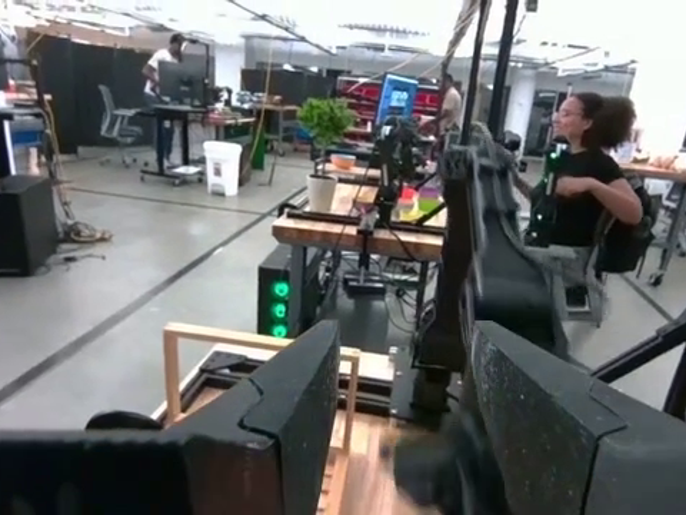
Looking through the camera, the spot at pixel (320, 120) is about 194.5 centimetres away.
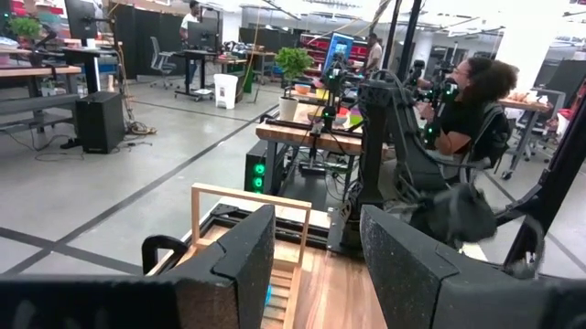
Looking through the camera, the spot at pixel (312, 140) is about 174.3 centimetres away.
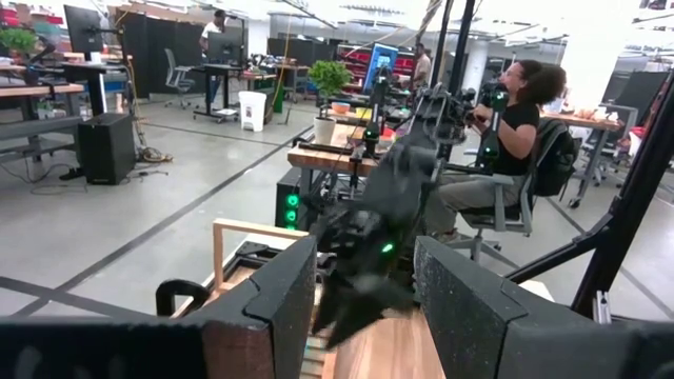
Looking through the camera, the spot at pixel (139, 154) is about 390.1 centimetres away.
